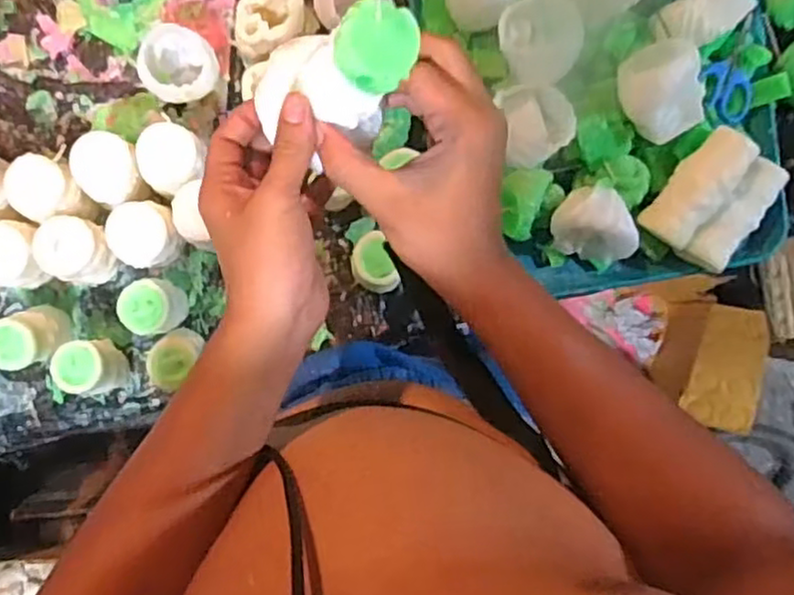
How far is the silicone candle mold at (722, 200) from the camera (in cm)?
67.4
